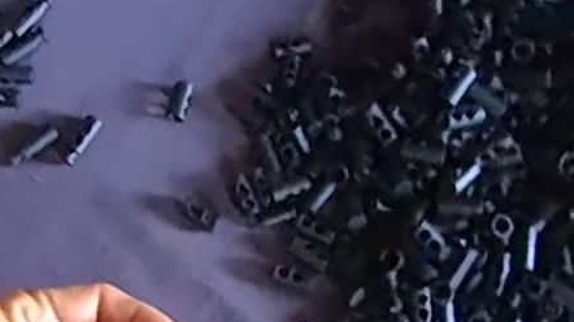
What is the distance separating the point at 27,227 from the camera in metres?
0.32

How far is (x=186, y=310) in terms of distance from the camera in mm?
324

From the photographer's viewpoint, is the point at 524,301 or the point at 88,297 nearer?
the point at 88,297

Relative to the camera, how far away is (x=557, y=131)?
13.56 inches

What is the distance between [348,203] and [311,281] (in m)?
0.04

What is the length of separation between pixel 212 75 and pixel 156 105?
0.101 feet

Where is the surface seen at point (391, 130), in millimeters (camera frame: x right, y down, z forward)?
(45, -14, 336)

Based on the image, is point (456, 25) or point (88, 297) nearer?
point (88, 297)

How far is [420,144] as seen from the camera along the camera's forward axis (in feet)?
1.10

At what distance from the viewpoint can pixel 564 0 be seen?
0.35 m

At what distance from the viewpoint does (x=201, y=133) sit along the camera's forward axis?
13.52 inches

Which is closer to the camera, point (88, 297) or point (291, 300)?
point (88, 297)

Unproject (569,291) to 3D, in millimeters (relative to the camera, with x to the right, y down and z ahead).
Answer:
(116, 53, 336)

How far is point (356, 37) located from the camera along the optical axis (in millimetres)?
361

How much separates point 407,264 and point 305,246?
0.139 ft

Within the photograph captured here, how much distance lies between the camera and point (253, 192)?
33.7 centimetres

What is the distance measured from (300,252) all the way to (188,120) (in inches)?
3.08

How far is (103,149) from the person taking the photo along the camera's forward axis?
335mm

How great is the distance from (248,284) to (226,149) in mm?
60

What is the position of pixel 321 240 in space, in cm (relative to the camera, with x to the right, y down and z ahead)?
(1.4, 3.4, 33.4)

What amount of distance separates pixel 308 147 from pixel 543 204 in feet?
0.34
